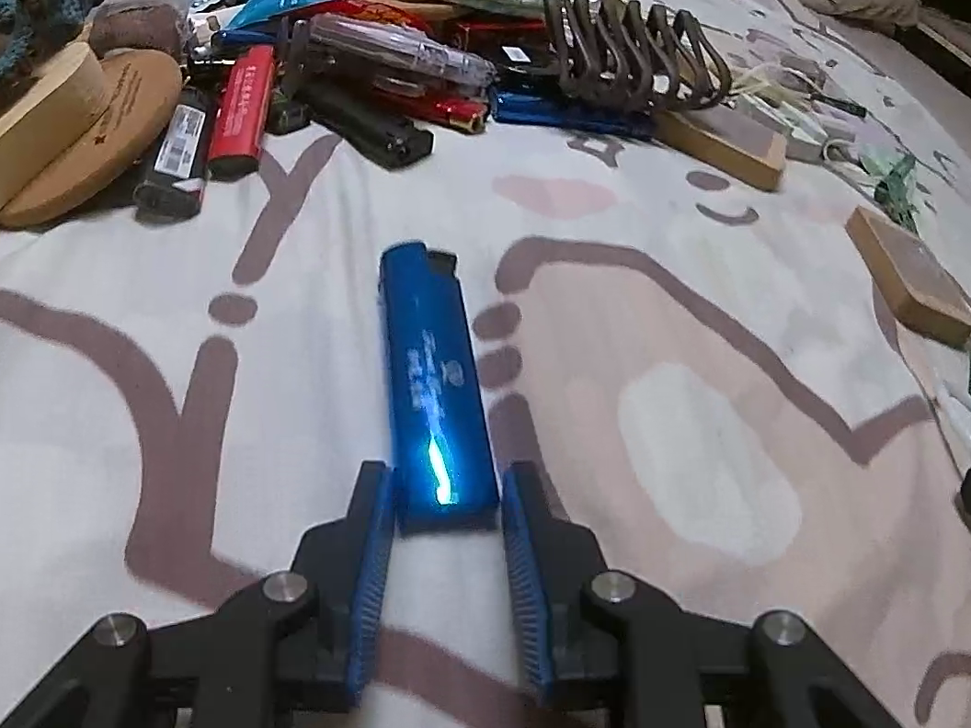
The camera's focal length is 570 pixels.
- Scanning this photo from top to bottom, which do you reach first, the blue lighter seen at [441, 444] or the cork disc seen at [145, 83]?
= the cork disc
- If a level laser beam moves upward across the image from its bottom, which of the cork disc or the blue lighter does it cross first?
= the blue lighter
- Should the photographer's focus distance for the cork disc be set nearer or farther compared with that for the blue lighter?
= farther
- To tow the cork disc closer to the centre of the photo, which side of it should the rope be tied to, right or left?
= right
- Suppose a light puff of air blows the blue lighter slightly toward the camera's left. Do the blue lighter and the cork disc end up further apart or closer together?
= closer together
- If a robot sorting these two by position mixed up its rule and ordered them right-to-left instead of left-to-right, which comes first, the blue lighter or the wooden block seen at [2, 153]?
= the blue lighter
